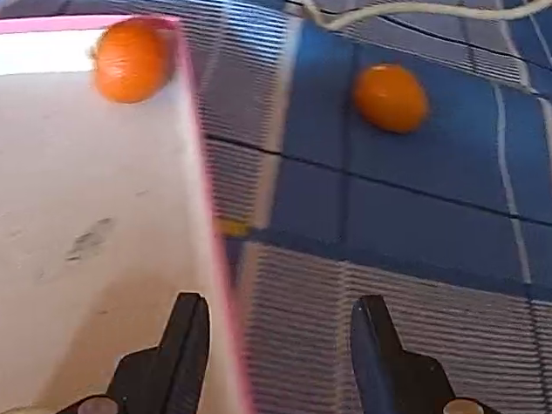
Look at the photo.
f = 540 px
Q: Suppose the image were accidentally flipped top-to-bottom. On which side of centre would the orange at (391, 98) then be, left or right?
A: Right
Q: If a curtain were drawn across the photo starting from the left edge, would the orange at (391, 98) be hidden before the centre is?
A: No
